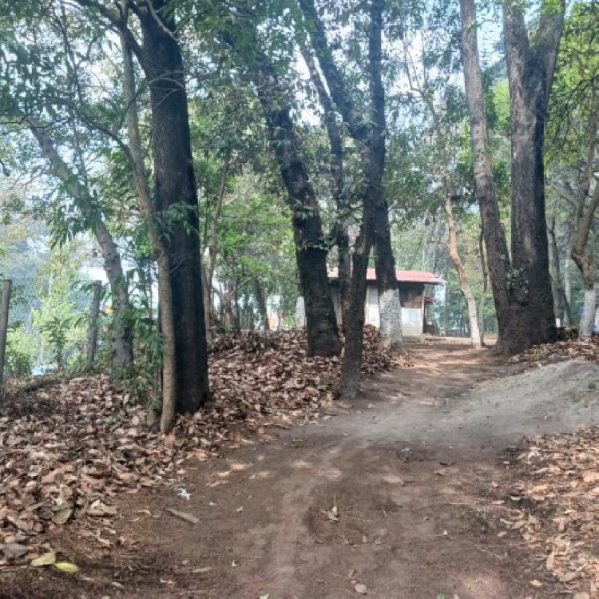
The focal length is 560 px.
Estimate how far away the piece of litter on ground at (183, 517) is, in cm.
485.9
